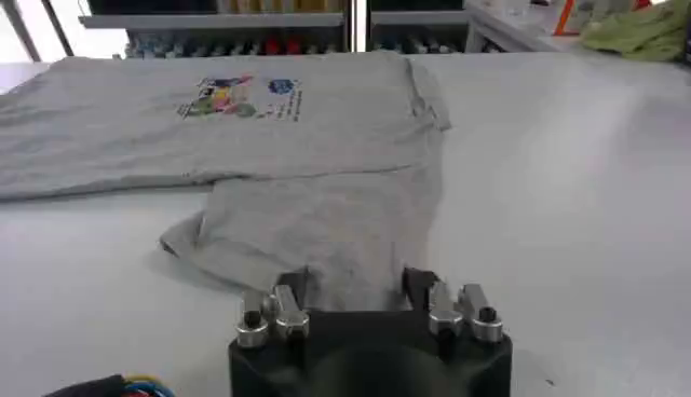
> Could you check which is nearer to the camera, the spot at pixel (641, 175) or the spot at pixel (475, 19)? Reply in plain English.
Of the spot at pixel (641, 175) and the spot at pixel (475, 19), the one in front from the camera's view is the spot at pixel (641, 175).
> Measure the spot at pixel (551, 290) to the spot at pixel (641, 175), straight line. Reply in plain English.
From the spot at pixel (551, 290) to the spot at pixel (641, 175) it is 0.184 m.
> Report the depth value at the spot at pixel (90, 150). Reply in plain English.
The distance from the camera to the spot at pixel (90, 150) is 0.323 m.
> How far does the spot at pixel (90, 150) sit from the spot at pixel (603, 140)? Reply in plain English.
Between the spot at pixel (603, 140) and the spot at pixel (90, 150), the distance is 0.497 m.
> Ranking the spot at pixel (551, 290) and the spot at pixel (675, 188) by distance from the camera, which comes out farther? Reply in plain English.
For the spot at pixel (551, 290) versus the spot at pixel (675, 188), the deeper object is the spot at pixel (675, 188).
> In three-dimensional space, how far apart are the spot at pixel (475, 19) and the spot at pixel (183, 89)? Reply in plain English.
As the crow flies, the spot at pixel (475, 19) to the spot at pixel (183, 89) is 1.029 m.
